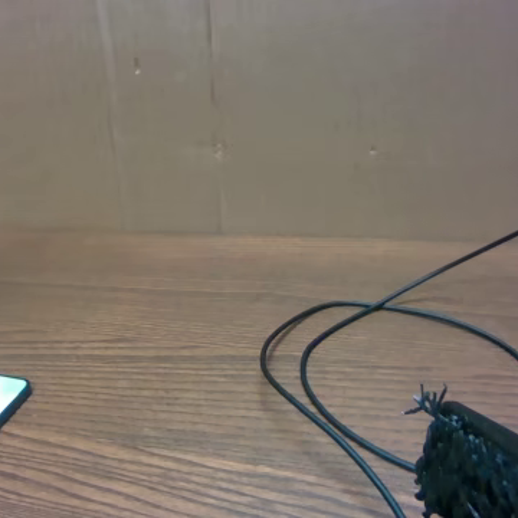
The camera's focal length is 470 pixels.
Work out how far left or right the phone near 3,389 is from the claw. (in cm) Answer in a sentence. Centering the tool tip on the phone near 3,389 calls for a sideways translation of 16.6 cm left.
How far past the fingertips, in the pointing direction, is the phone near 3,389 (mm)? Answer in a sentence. The forward distance from the fingertips along the tool axis to the phone near 3,389 is 226 mm.
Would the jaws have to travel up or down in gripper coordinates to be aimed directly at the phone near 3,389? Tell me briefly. The gripper should go down.
